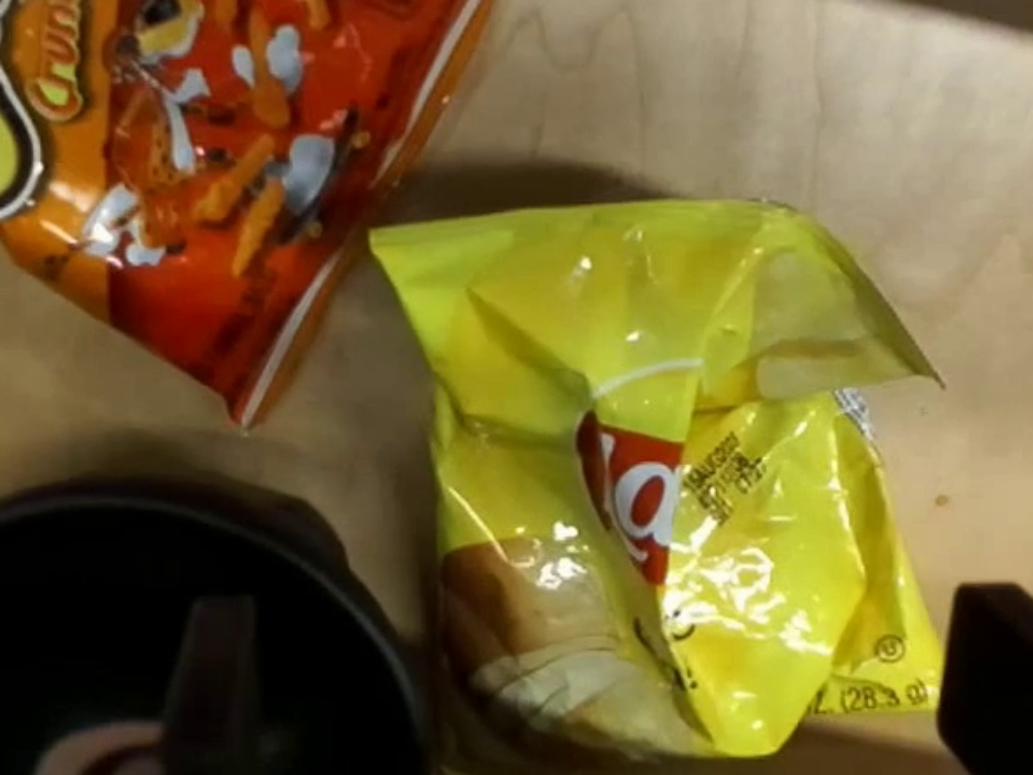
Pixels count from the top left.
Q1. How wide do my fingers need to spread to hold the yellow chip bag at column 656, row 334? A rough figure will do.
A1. Width-wise, the yellow chip bag at column 656, row 334 comes in at 0.10 meters.

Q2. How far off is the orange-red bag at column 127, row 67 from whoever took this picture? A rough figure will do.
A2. The photo places the orange-red bag at column 127, row 67 at a depth of 0.23 meters.

